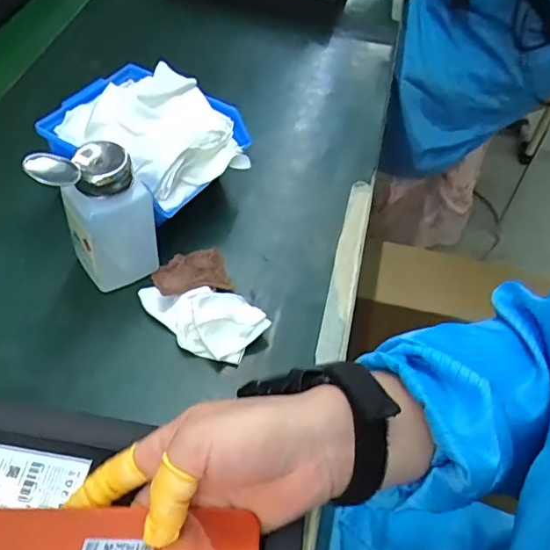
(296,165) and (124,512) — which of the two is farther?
(296,165)

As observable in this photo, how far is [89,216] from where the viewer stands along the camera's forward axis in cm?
36.2

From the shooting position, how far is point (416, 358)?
0.309m

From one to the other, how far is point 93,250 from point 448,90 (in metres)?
0.897

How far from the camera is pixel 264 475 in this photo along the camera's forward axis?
0.812 feet

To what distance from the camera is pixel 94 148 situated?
0.361 m

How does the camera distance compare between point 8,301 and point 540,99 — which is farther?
point 540,99

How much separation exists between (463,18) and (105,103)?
0.825m

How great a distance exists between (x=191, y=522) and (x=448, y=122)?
101.5 cm

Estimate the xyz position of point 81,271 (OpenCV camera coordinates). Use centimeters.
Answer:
(-15.4, -0.2, 42.7)

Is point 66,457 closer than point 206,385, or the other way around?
point 66,457

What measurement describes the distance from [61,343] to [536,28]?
0.934 metres

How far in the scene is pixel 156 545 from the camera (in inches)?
9.64

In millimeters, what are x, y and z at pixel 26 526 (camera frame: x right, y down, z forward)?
(-127, 128, 259)

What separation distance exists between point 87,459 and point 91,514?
2.17 inches

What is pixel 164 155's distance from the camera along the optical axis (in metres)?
0.428

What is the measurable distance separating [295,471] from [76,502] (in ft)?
0.399

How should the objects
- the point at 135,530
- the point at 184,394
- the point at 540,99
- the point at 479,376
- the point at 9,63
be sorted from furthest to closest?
the point at 540,99 > the point at 9,63 > the point at 184,394 > the point at 479,376 > the point at 135,530

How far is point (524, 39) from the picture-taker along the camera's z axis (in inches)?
39.22

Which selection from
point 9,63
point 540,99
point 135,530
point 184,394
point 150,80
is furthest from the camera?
point 540,99

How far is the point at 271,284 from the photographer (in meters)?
0.438

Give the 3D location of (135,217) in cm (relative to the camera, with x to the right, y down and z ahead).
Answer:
(-9.9, -3.9, 38.5)

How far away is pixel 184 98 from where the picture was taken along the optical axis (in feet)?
1.557
